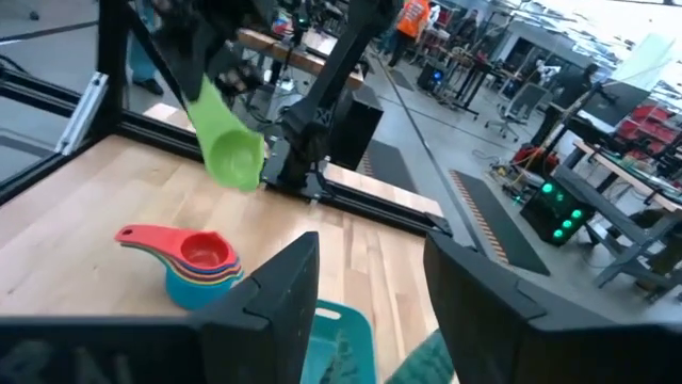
camera proximity the point at (640, 168) vs the point at (7, 234): the point at (7, 234)
closer to camera (the point at (111, 84) vs the point at (175, 44)): the point at (175, 44)
the point at (595, 148) camera depth: 3.25 m
